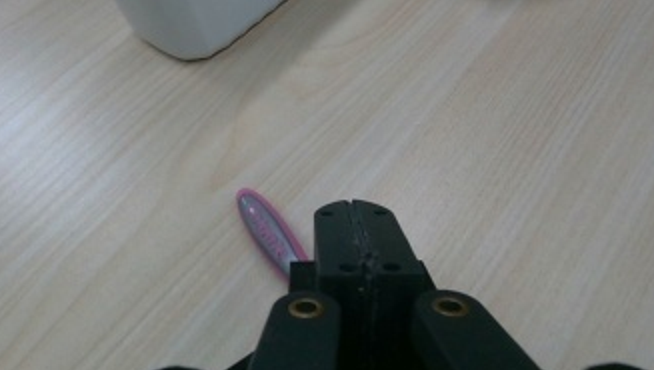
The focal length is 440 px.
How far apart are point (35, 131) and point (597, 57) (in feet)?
0.856

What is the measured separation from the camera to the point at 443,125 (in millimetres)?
178

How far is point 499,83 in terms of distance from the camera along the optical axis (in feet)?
0.610

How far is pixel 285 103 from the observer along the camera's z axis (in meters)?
0.197

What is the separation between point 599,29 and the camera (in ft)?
0.637

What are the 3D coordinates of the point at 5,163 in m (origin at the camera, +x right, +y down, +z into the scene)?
(-0.155, -0.011, 0.204)

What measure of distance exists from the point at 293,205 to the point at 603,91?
0.131 metres

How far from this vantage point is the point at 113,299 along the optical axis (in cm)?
15.6

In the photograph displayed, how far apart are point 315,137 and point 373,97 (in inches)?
1.25

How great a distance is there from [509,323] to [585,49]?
0.415 feet

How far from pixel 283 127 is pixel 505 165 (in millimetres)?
91

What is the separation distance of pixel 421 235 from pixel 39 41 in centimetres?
24.9

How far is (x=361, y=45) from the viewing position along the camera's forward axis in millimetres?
211

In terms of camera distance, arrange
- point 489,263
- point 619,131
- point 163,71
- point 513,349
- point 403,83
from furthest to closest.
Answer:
point 163,71, point 403,83, point 619,131, point 489,263, point 513,349

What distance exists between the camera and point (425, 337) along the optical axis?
0.066 metres

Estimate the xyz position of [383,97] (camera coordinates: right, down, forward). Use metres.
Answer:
(0.024, -0.038, 0.191)

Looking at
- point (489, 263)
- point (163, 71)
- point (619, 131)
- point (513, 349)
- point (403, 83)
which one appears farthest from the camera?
point (163, 71)

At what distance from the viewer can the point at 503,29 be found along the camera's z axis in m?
0.203

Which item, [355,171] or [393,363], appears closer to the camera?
[393,363]

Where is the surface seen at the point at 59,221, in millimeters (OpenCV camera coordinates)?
(-114, 15, 180)

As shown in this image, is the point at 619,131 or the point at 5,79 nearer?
the point at 619,131

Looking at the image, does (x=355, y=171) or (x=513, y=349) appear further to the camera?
(x=355, y=171)

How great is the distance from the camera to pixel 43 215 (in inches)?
7.20
